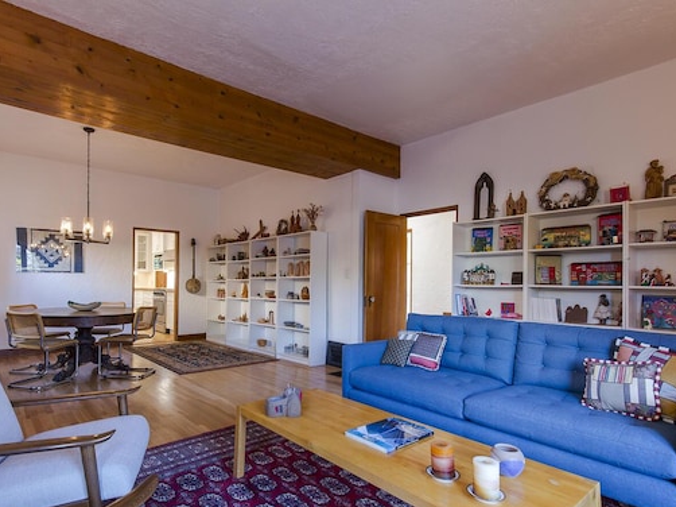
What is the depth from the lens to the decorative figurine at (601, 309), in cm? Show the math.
Edge pixels: (606, 294), (598, 323)
Actual span across the line of sight: about 27.1 cm
Span in the image = sqrt((606 - 598)^2 + (323 - 294)^2) = 30 px
Focal length: about 400 px
Distance from the camera = focal length * actual span / span in the image = 400 * 27.1 / 30 = 361.3 cm
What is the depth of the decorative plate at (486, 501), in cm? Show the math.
Edge pixels: (466, 489), (505, 497)
Actual span across the line of sight: about 13.6 cm
Span in the image = sqrt((505 - 466)^2 + (497 - 489)^2) = 40 px
Distance from the camera = focal length * actual span / span in the image = 400 * 13.6 / 40 = 136.0 cm
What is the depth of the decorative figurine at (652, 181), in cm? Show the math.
Edge pixels: (654, 159), (654, 198)
Actual span across the line of sight: about 32.2 cm
Span in the image = 198 - 159 = 39 px
Distance from the camera = focal length * actual span / span in the image = 400 * 32.2 / 39 = 330.3 cm
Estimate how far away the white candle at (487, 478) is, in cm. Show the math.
Edge pixels: (485, 455), (488, 501)
Actual span across the line of sight: about 15.2 cm
Span in the image = sqrt((488 - 485)^2 + (501 - 455)^2) = 46 px
Distance from the camera = focal length * actual span / span in the image = 400 * 15.2 / 46 = 132.2 cm
